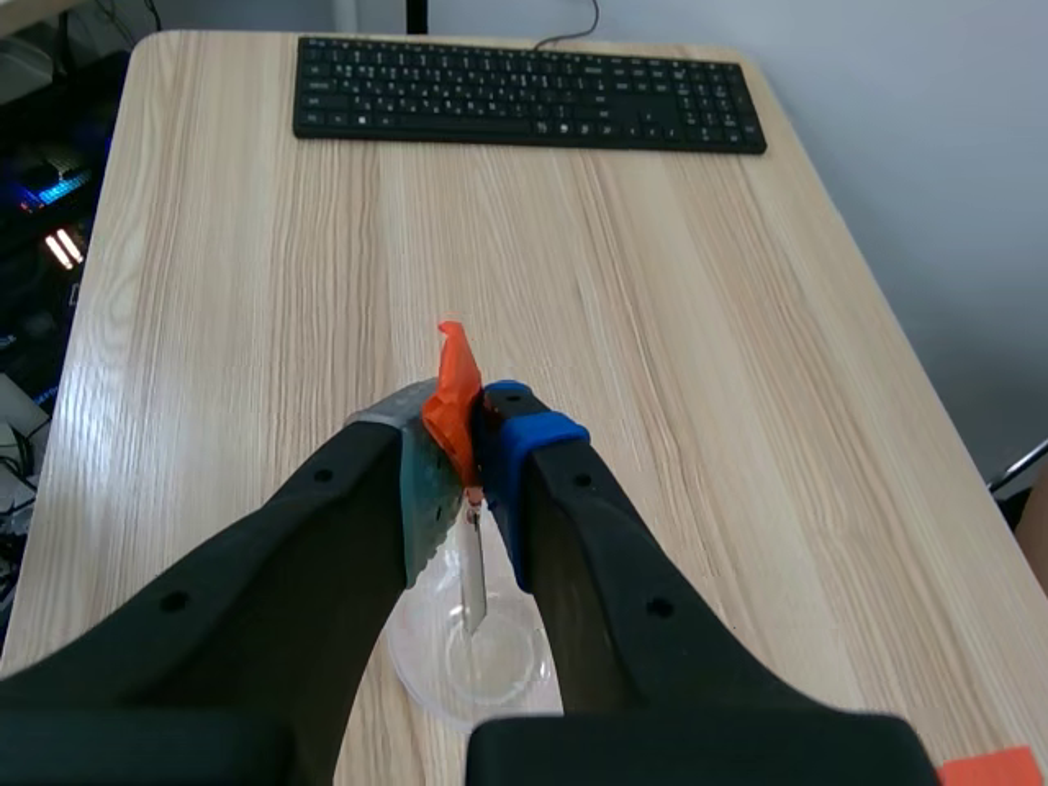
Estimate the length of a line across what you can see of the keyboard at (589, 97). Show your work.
True size ~ 41.3 cm
Edge pixels: (296, 87), (752, 103)
Size in the image = sqrt((752 - 296)**2 + (103 - 87)**2) = 456 px
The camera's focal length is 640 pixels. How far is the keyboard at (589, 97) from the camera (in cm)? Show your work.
Depth = focal length * true size / size in the image = 640 * 41.3 / 456 = 58.0 cm
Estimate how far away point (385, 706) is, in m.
0.326
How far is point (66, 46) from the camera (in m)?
0.877
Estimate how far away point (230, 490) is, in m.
0.371
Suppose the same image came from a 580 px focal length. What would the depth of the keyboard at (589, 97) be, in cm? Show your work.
Depth = focal length * true size / size in the image = 580 * 41.3 / 456 = 52.5 cm
